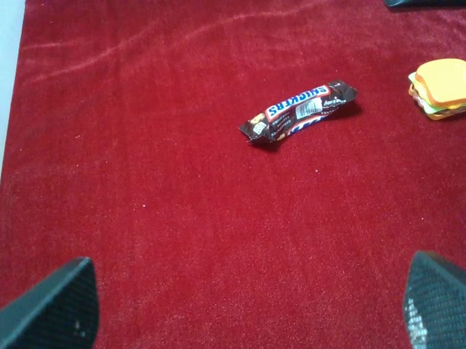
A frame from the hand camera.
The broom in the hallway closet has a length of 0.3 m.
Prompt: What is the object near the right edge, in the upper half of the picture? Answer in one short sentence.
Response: It looks like a toy sandwich or burger with a yellow-orange top.

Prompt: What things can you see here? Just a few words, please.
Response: Snickers bar, toy sandwich, red cloth, gripper fingers

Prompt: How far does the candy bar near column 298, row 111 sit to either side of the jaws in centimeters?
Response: 6.1 right

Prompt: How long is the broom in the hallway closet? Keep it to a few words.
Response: 0.3 m

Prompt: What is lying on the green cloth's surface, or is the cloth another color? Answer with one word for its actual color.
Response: Red

